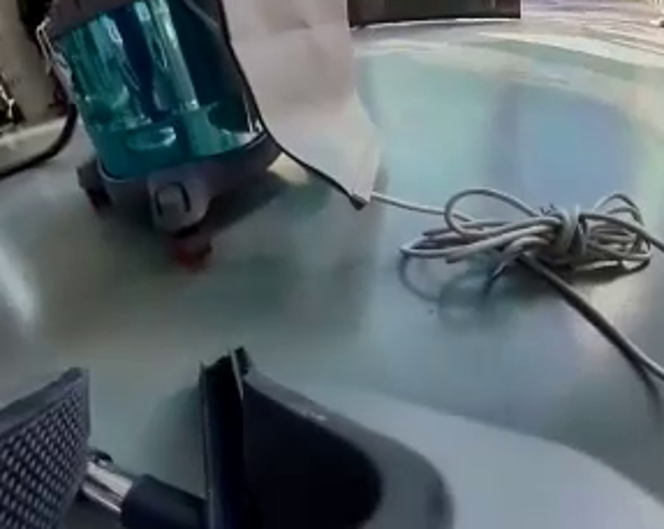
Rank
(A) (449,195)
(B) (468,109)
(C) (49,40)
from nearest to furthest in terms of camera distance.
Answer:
(C) (49,40) → (A) (449,195) → (B) (468,109)

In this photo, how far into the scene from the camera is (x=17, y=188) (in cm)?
70.3

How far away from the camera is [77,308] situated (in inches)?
14.11

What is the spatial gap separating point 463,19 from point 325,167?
1457 millimetres

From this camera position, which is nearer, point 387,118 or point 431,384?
point 431,384

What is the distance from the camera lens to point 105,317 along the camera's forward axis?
13.78 inches

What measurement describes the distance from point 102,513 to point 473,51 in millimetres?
1255

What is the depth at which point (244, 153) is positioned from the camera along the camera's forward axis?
1.473ft

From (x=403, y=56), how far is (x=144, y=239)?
3.201 ft

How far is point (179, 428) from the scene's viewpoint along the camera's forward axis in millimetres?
265

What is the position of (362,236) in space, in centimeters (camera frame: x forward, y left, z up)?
(43.7, -3.6, 3.2)

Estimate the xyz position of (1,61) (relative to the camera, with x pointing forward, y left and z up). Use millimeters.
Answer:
(1856, 2894, 1899)

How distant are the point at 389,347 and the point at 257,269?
0.553ft

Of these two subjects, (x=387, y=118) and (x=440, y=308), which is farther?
(x=387, y=118)

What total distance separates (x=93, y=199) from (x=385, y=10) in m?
1.53

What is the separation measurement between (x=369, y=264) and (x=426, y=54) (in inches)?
35.83

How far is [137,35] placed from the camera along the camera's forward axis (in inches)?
11.40

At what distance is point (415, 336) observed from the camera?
0.33 m

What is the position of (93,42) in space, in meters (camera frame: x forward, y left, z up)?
(0.278, 0.248, 0.254)

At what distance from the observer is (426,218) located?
0.46m

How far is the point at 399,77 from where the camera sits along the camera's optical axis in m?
0.88

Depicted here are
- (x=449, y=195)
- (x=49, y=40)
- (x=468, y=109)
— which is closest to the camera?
(x=49, y=40)
